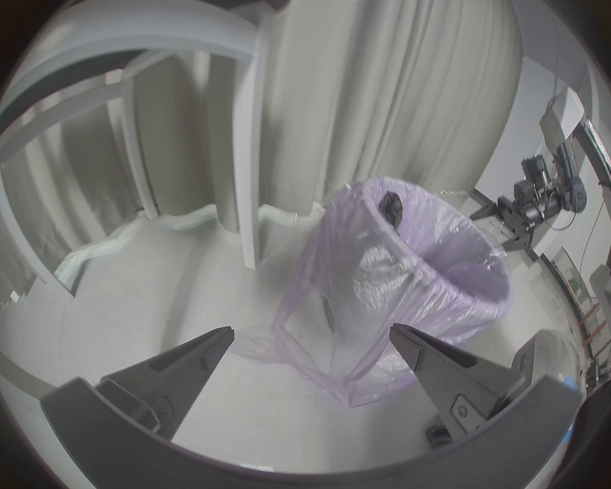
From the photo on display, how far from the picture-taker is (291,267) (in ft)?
1.25

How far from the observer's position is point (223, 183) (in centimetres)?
32.7

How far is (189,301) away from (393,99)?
65.8 centimetres

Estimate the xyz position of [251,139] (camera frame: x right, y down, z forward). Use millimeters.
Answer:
(-67, -130, 184)

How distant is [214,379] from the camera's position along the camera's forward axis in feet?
0.65

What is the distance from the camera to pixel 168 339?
0.717 ft

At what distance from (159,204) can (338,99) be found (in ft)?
1.82

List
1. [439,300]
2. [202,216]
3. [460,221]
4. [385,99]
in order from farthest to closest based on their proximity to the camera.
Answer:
[202,216] → [385,99] → [460,221] → [439,300]

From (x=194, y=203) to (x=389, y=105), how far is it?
57.5 centimetres

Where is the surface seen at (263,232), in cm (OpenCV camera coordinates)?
(-11.5, -3.4, 45.5)

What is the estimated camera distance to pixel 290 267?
37.9cm

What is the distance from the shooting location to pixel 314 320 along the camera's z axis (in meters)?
0.30

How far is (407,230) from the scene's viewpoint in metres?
0.27

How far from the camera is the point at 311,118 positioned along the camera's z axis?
321 millimetres

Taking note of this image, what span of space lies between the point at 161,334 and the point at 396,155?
3.164 feet

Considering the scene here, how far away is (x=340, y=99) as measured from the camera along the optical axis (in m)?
0.35

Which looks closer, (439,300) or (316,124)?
(439,300)

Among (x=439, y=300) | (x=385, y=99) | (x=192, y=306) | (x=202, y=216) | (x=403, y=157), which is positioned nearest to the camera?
(x=439, y=300)

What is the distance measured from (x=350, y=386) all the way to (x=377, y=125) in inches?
22.70

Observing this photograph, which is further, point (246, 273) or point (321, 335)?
point (246, 273)

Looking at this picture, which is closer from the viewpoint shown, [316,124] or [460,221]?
[460,221]

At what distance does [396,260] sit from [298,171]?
0.36 metres

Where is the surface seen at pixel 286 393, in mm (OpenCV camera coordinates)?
(-29, 225, 204)
